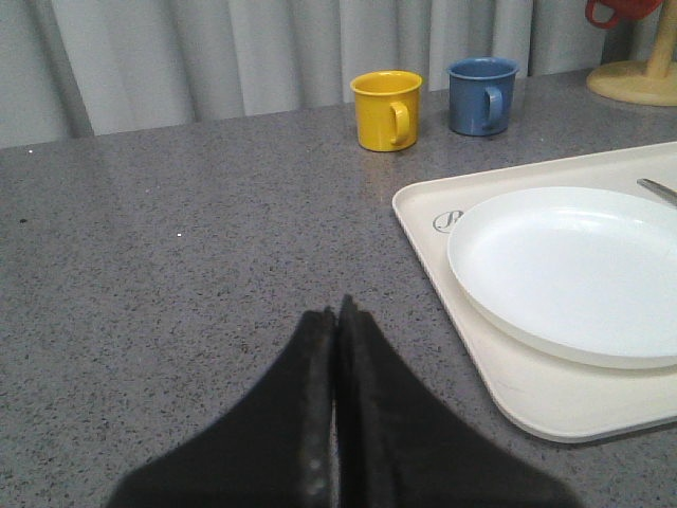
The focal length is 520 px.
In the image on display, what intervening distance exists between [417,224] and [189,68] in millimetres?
405

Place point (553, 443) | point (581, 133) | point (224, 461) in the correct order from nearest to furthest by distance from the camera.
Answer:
point (224, 461), point (553, 443), point (581, 133)

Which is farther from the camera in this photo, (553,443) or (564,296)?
(564,296)

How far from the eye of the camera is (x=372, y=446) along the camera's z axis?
2.73 inches

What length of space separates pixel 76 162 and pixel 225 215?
251mm

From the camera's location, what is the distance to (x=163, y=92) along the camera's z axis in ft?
2.178

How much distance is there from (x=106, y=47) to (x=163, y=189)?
0.224 m

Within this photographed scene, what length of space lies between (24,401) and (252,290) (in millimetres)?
152

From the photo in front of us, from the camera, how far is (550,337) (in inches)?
12.42

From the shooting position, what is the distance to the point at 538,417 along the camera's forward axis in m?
0.271

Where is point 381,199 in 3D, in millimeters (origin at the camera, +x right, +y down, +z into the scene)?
(39, -29, 480)

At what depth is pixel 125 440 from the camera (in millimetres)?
281

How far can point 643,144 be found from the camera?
21.10 inches

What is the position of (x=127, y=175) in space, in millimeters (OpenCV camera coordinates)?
(-231, -60, 568)

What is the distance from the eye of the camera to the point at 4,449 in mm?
282

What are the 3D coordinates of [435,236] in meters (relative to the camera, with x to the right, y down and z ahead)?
(0.077, 0.005, 0.418)

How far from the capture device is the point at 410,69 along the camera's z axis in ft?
2.392

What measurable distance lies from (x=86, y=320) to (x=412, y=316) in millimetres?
227

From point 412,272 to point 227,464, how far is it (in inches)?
13.03

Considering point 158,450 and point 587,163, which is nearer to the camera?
point 158,450

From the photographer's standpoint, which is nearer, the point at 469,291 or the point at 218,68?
the point at 469,291

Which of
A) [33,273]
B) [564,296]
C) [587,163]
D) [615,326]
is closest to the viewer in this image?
[615,326]

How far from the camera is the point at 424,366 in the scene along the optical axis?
1.008 ft
